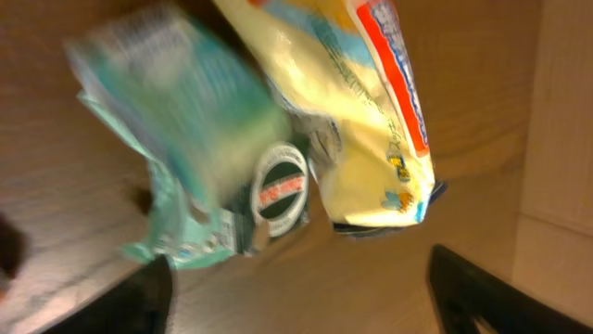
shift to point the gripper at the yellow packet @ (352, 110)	right 3 cm / up 3 cm
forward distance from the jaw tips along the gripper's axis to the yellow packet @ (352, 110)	9 cm
